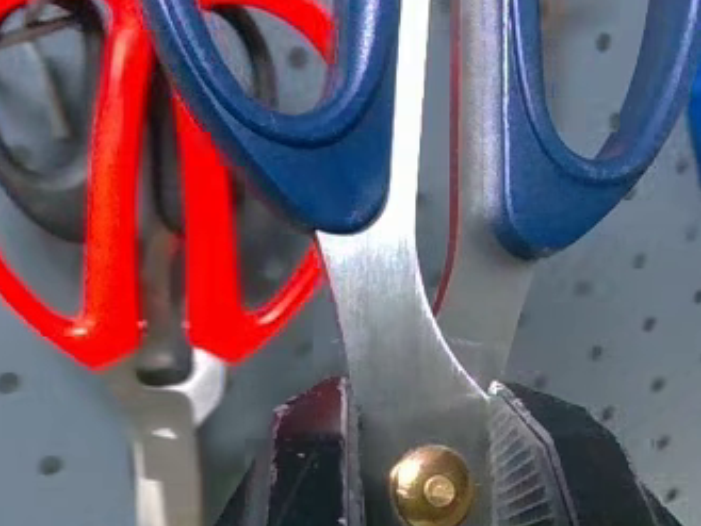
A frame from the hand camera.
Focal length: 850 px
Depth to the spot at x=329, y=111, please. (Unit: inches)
Maybe 3.7 in.
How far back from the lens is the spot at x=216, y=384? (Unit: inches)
The camera is 7.4 in from the spot at x=216, y=384.
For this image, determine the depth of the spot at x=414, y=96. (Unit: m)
Depth: 0.101 m.
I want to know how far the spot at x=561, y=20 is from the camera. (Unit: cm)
Its depth is about 25.9 cm.
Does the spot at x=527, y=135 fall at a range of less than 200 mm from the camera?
yes
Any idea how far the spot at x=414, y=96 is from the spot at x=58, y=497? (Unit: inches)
My estimate is 6.6 in.
